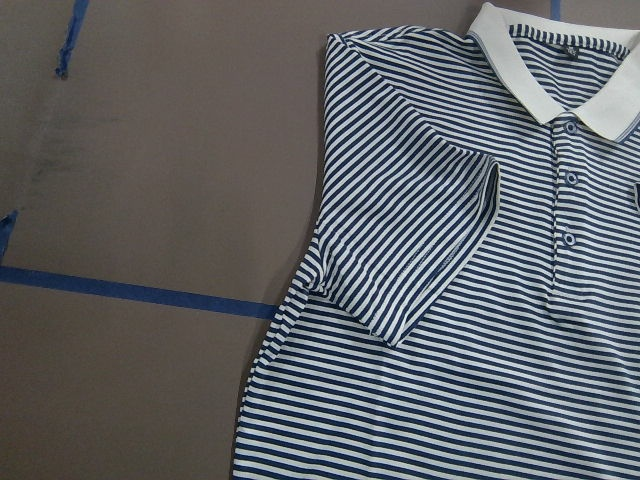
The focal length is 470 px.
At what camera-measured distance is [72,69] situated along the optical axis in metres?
0.34

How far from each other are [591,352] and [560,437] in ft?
0.21

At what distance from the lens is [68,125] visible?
328mm

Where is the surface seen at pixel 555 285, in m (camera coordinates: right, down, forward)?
(0.175, 0.032, 0.346)

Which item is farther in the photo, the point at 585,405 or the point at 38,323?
the point at 585,405

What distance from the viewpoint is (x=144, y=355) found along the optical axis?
0.29 metres

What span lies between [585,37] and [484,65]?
0.10 meters

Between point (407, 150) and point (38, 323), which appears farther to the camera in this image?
point (407, 150)

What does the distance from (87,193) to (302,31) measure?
21.1 centimetres

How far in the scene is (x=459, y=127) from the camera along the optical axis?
1.242 ft

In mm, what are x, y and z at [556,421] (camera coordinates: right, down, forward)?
(161, 122, 317)

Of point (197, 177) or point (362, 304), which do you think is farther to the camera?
point (197, 177)

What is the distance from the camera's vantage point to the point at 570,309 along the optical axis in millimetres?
342

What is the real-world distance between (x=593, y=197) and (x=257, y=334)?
288 mm

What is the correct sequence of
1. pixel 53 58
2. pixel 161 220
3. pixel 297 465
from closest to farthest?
1. pixel 297 465
2. pixel 161 220
3. pixel 53 58

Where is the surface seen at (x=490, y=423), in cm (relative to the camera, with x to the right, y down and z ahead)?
(11.4, 12.1, 31.1)

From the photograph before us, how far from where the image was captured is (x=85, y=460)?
0.27 meters

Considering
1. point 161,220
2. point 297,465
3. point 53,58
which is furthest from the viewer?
point 53,58

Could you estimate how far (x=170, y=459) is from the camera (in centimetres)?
28.0

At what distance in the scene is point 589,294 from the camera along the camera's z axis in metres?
0.35

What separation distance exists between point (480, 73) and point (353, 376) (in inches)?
10.81

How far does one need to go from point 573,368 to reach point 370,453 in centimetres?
15.8

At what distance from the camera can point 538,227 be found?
0.36m
